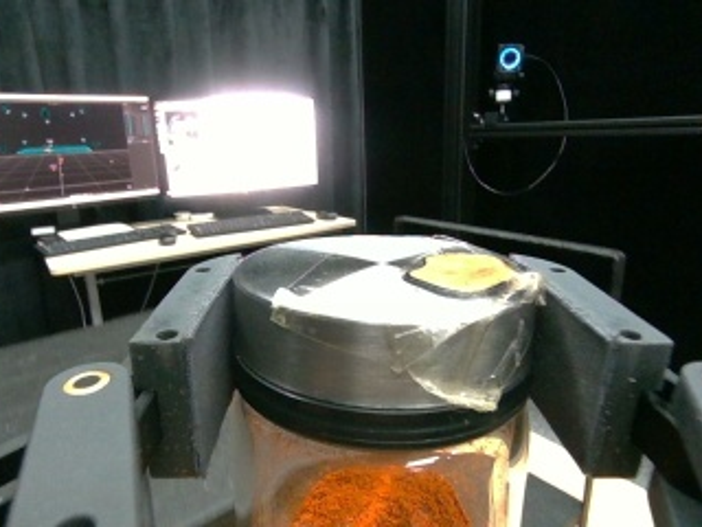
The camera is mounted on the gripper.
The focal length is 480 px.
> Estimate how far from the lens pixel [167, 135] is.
1.73 meters
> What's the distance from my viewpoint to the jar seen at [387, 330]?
0.07 meters
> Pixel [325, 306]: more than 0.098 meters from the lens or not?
no
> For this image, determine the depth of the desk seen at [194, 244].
1.47 meters
